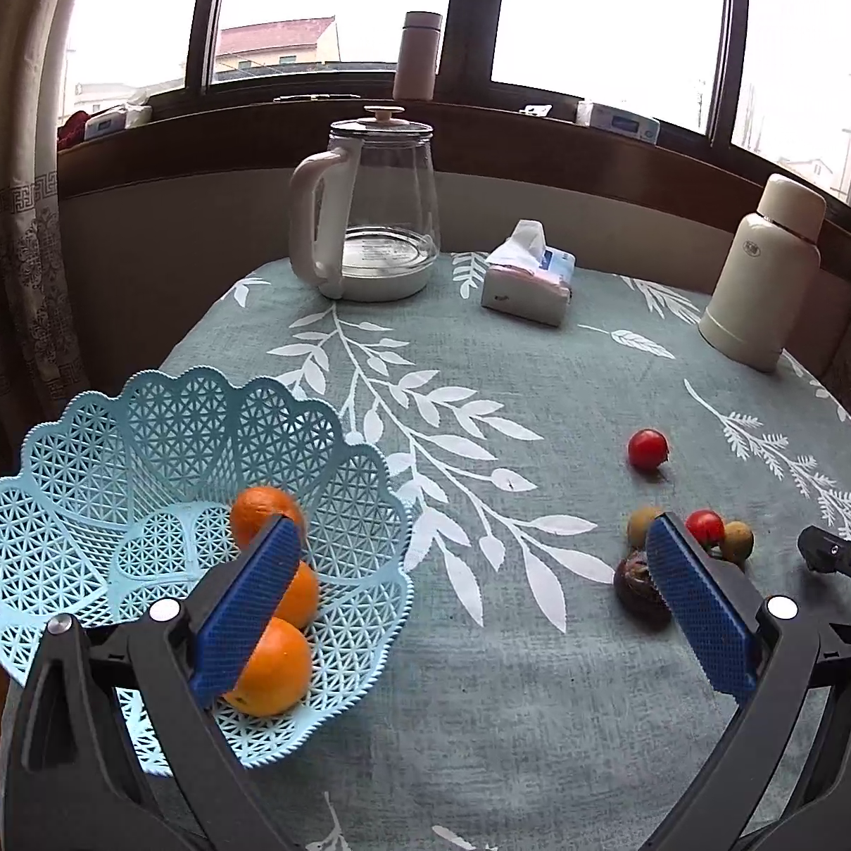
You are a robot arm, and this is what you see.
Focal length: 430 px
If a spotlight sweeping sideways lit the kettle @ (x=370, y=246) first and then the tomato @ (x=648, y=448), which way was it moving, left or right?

Right.

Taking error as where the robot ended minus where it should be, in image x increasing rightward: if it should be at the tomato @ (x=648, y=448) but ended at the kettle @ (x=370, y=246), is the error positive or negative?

Negative.

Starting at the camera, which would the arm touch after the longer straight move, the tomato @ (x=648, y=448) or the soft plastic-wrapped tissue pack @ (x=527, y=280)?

The soft plastic-wrapped tissue pack.

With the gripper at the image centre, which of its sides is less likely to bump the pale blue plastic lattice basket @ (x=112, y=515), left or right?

Right.

